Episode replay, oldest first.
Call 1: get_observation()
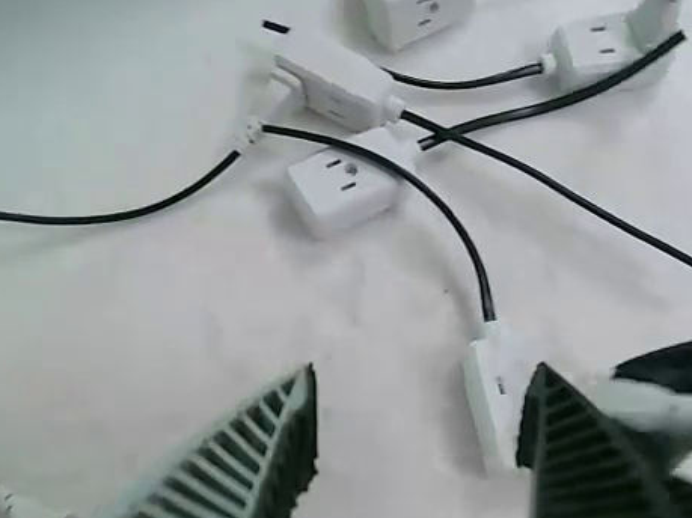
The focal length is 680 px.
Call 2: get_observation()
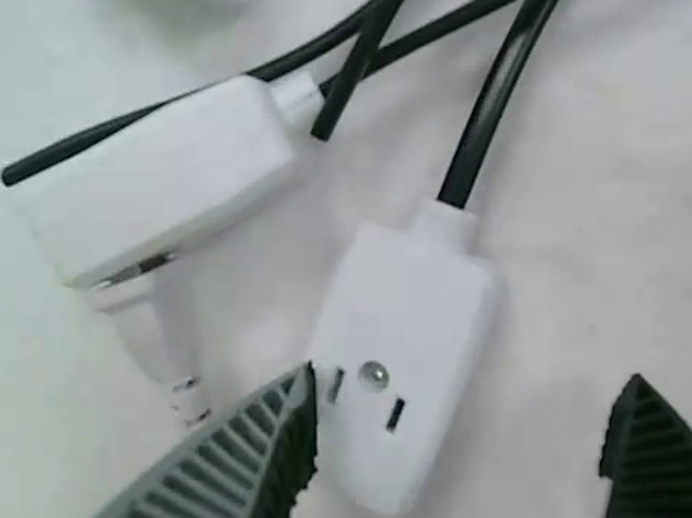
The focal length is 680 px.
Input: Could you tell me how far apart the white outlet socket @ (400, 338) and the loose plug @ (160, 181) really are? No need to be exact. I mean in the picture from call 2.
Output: 5 cm.
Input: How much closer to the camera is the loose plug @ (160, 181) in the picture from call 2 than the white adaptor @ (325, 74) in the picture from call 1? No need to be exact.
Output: 17 cm.
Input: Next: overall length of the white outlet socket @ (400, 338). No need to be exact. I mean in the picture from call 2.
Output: 5 cm.
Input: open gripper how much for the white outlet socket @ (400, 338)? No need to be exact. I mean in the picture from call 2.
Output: 3 cm.
